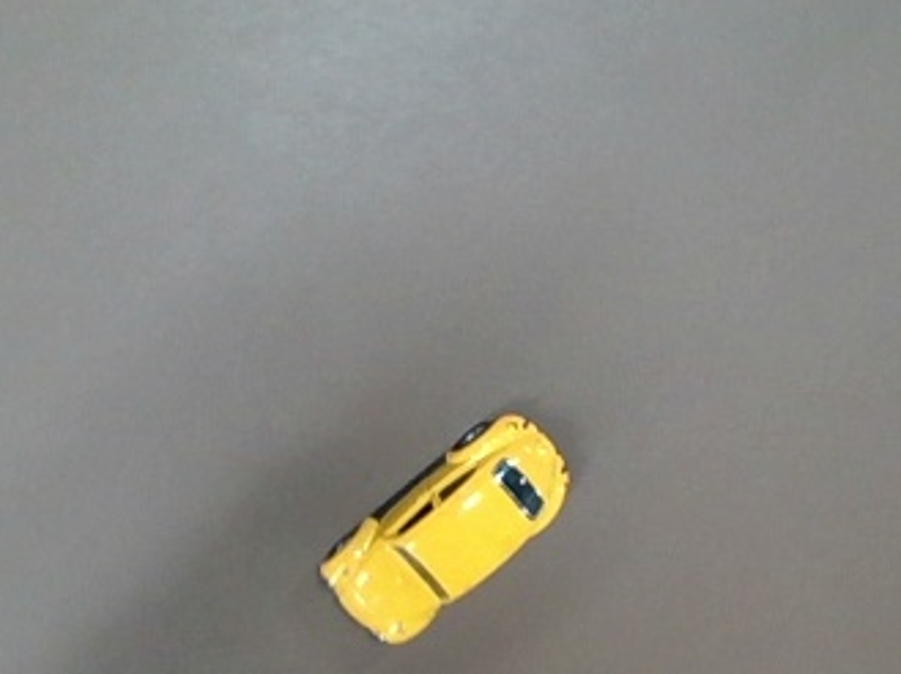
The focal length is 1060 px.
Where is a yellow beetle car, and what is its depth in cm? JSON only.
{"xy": [488, 494], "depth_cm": 41.7}
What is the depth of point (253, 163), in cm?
39.9
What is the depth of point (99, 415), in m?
0.416
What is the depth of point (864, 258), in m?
0.440
